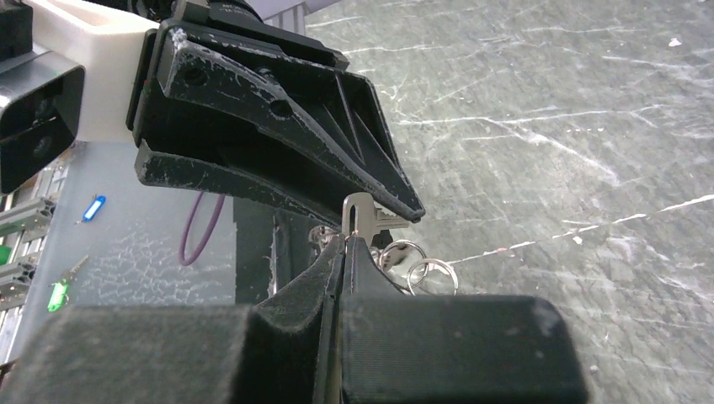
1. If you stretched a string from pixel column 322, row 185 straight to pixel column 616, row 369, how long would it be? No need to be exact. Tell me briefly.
Somewhere around 29 cm.
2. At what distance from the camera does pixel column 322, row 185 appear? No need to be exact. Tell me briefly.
Somewhere near 19 cm.
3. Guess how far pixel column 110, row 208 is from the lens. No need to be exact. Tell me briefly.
That's 59 cm.
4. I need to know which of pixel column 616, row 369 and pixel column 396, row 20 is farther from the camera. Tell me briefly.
It would be pixel column 396, row 20.
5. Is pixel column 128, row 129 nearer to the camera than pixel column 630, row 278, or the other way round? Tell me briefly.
Pixel column 128, row 129 is the nearer one.
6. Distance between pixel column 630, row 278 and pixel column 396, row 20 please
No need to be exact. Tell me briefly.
I'd say 46 cm.
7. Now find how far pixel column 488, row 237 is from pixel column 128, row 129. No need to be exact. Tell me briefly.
About 32 cm apart.
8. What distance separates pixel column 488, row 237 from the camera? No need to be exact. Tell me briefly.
It's roughly 37 cm from the lens.
